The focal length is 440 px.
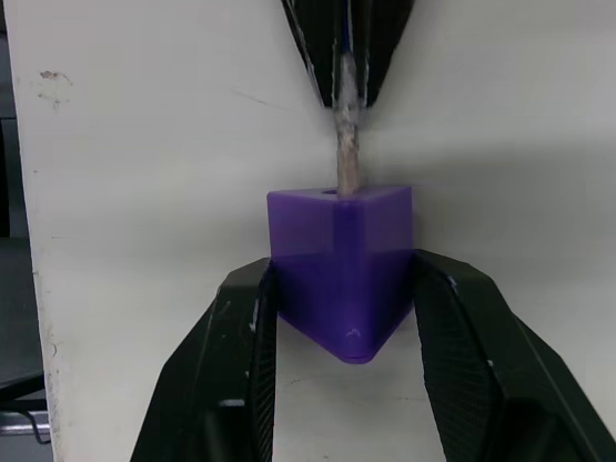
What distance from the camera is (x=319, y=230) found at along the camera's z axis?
8.2 cm

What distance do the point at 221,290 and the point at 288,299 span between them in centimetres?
1.9

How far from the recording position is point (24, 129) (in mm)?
106

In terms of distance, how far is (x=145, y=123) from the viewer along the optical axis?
10.5 cm

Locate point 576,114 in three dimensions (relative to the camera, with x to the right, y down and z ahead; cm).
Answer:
(6.1, -2.7, 10.0)

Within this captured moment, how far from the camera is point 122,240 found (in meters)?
0.11

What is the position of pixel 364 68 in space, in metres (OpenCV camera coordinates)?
(0.011, -0.032, 0.087)

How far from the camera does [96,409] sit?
0.11m

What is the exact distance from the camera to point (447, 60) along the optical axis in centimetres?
10.0

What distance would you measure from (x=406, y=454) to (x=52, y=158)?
11.1 cm

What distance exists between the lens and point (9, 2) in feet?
0.35

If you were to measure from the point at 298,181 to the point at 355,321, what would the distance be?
0.04 metres

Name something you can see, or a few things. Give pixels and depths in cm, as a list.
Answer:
- purple wedge block (341, 257): 7.8 cm

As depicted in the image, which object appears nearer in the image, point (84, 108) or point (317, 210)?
point (317, 210)

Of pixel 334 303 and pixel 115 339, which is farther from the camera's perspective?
pixel 115 339

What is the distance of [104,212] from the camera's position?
0.11 metres

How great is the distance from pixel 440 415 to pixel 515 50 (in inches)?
3.20

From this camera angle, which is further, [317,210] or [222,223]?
[222,223]
